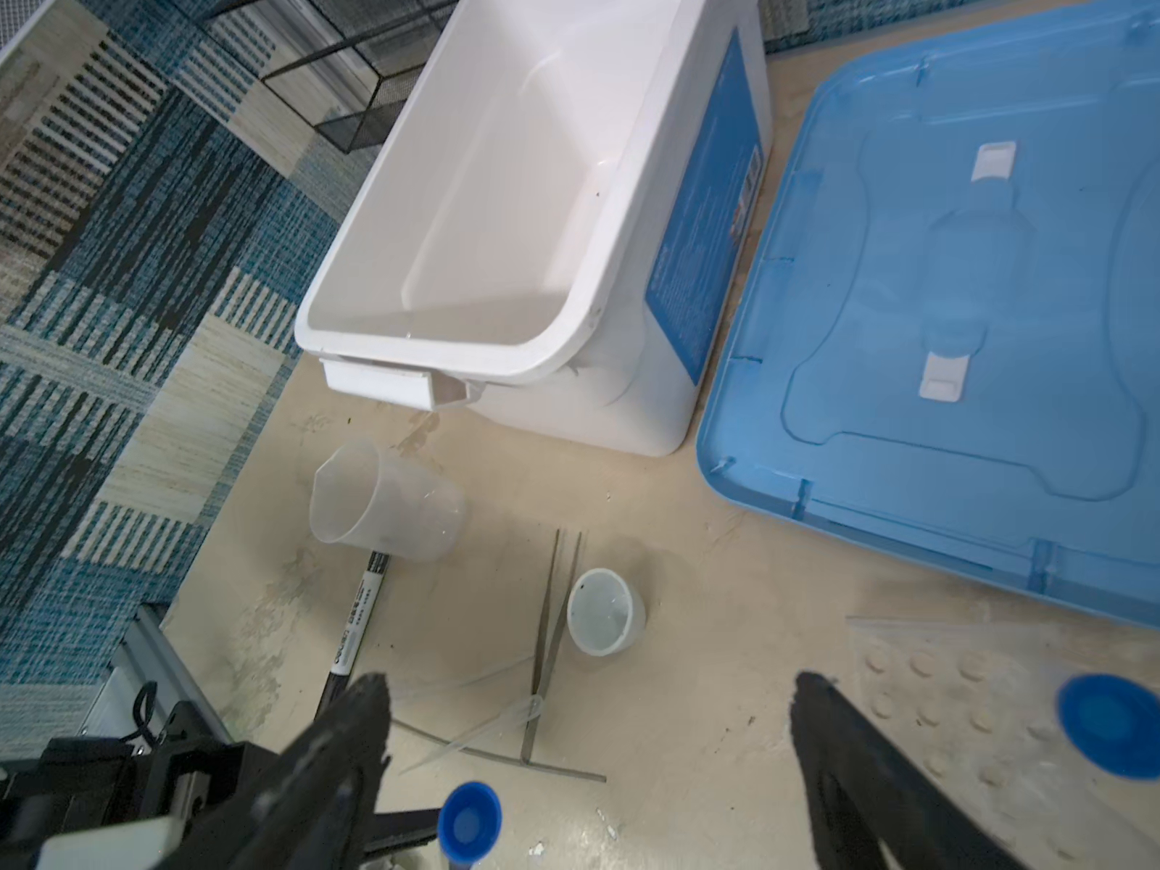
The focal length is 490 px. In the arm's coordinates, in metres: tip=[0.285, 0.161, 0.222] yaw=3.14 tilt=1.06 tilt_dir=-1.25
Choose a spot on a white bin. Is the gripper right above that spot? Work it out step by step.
White bin: pixel (518, 288)
Spot straight below the gripper: (786, 713)
Offset right in the picture ≈ -0.164 m
Offset up in the picture ≈ 0.322 m
Picture right, in the arm's axes = (cos(yaw), sin(yaw)) = (cos(3.14), sin(3.14)) = (-1.000, 0.002)
Picture up, in the arm's axes = (-sin(yaw), cos(yaw)) = (-0.002, -1.000)
Move = offset right × picture right + offset up × picture up = -0.164 × (-1.000, 0.002) + 0.322 × (-0.002, -1.000) = (0.163, -0.322) m
New position = tip + move = (0.285, 0.161) + (0.163, -0.322) = (0.448, -0.161) m
Distance to move = √(0.163² + (-0.322)²) = 0.361 m
Lined up (within 0.02 m)? 0.361 ≥ 0.02, so no
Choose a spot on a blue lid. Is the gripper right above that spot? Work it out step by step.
Blue lid: pixel (1117, 720)
Spot straight below the gripper: (786, 713)
Offset right in the picture ≈ 0.127 m
Offset up in the picture ≈ -0.004 m
Picture right, in the arm's axes = (cos(yaw), sin(yaw)) = (cos(3.14), sin(3.14)) = (-1.000, 0.002)
Picture up, in the arm's axes = (-sin(yaw), cos(yaw)) = (-0.002, -1.000)
Move = offset right × picture right + offset up × picture up = 0.127 × (-1.000, 0.002) + (-0.004) × (-0.002, -1.000) = (-0.127, 0.004) m
New position = tip + move = (0.285, 0.161) + (-0.127, 0.004) = (0.158, 0.165) m
Distance to move = √((-0.127)² + 0.004²) = 0.127 m
Lined up (within 0.02 m)? 0.127 ≥ 0.02, so no
